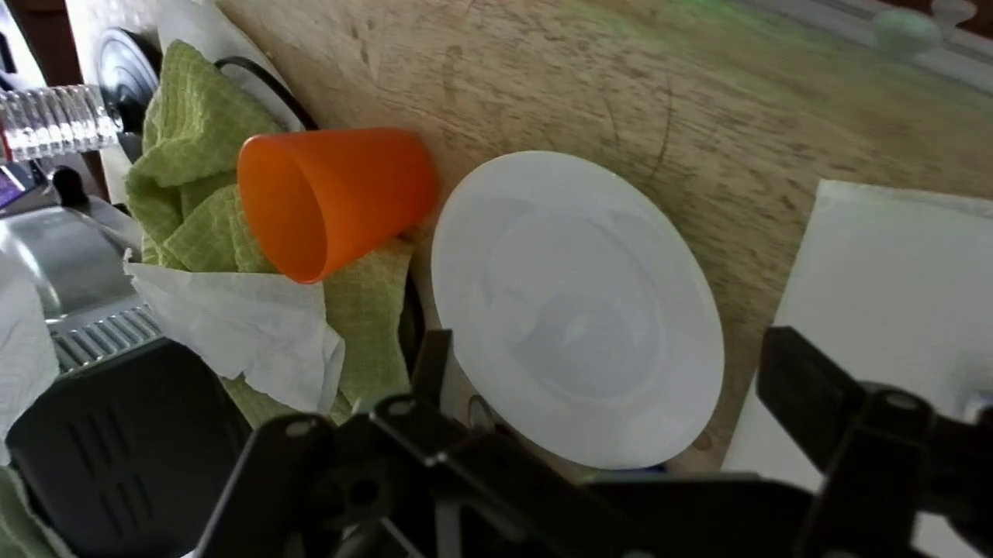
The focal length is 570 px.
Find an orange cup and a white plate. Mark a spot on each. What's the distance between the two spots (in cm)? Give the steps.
Orange cup: pixel (341, 197), depth ≈ 26.5 cm
White plate: pixel (574, 310), depth ≈ 28.7 cm
Difference across the image ≈ 12.4 cm
Depth difference = 28.7 - 26.5 = 2.2 cm
Straight-line distance = √(difference across the image² + depth difference²) = √(12.4² + 2.2²) = 12.6 cm
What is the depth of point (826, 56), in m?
0.18
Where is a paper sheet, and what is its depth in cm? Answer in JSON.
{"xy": [892, 294], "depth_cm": 19.8}
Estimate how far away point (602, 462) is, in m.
0.30
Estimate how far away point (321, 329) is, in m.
0.37
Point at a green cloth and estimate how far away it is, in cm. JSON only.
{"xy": [190, 132], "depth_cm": 38.9}
